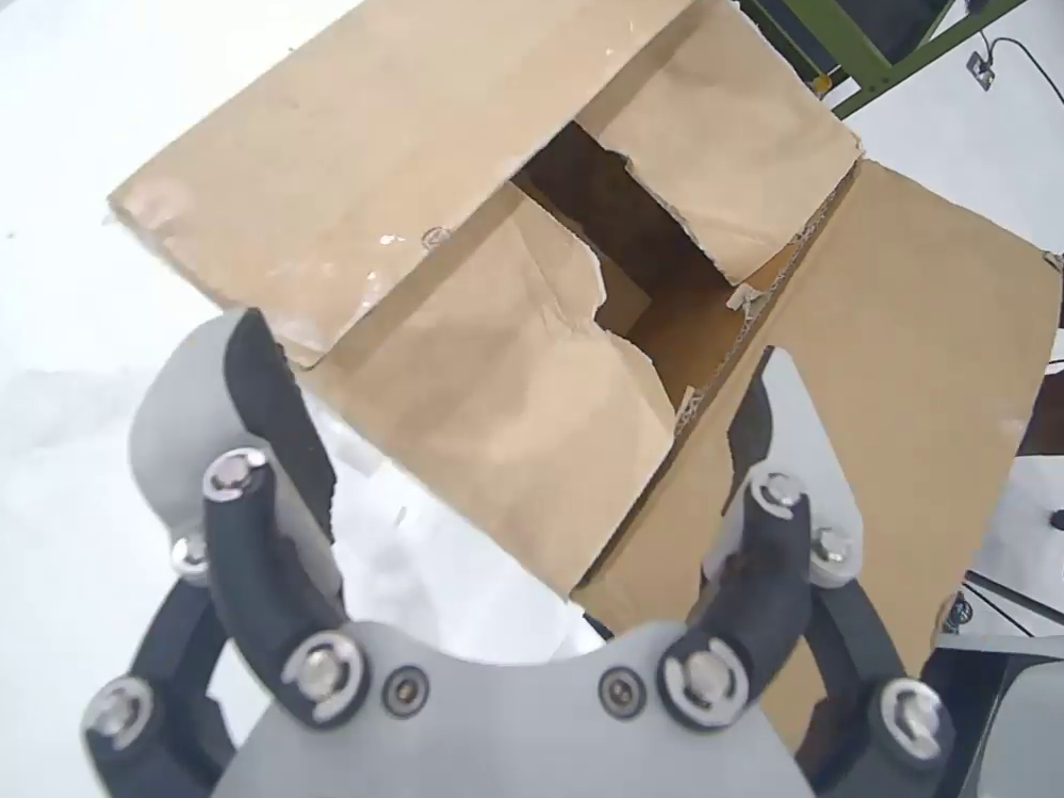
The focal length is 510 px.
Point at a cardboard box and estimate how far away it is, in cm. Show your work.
Position in the image: (530, 212)
Edges: (366, 1), (974, 548)
Span in the image = sqrt((974 - 366)^2 + (548 - 1)^2) = 818 px
Actual span ≈ 36.1 cm
Depth = focal length * actual span / span in the image = 510 * 36.1 / 818 = 22.5 cm
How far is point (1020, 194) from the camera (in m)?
1.585
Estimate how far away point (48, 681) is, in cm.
27.1
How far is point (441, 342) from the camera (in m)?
0.202
